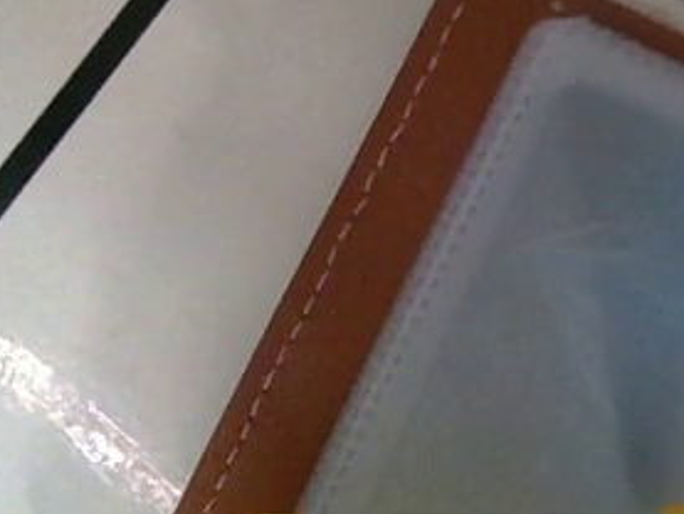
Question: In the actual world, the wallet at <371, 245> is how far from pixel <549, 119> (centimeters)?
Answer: 2.3 centimeters.

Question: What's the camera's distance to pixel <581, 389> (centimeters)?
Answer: 9.7 centimeters.

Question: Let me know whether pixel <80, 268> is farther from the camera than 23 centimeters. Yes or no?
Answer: No.

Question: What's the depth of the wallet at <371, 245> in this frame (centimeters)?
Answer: 10.6 centimeters.

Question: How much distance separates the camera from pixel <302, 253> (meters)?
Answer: 0.111 meters.

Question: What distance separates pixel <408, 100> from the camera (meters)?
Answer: 0.107 meters.

